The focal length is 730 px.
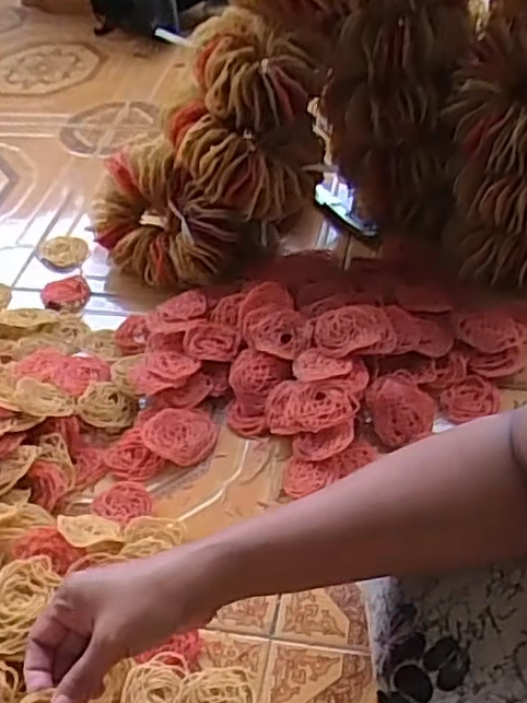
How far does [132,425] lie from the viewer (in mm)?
731

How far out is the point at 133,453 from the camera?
27.51 inches

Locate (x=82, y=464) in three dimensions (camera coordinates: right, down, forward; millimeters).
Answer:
(-174, 109, 701)

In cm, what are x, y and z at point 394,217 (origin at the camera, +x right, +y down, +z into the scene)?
(15.6, -15.7, 89.6)

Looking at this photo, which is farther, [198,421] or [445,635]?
[198,421]

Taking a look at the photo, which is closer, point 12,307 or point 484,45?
point 484,45

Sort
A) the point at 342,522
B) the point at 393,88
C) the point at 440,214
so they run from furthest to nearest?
the point at 440,214 > the point at 393,88 > the point at 342,522

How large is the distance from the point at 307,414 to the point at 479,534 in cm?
26.1

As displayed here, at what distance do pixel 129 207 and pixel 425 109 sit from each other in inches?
13.70

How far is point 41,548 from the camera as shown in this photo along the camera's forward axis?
1.950ft

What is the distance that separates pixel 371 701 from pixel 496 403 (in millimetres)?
319

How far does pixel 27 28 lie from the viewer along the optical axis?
1.557 metres

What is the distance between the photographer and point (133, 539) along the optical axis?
614mm

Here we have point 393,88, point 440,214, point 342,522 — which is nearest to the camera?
point 342,522

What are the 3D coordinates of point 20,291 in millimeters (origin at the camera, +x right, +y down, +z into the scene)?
(-298, -71, 923)

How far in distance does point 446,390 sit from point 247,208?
0.964ft

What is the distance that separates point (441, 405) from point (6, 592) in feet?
1.404

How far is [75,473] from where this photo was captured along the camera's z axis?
68.9 centimetres

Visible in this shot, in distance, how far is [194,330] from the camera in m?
0.784

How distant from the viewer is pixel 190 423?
0.717m

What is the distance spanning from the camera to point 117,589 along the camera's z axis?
0.433 metres

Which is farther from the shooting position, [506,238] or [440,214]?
[440,214]

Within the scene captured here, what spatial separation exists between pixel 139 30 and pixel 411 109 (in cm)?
78.2
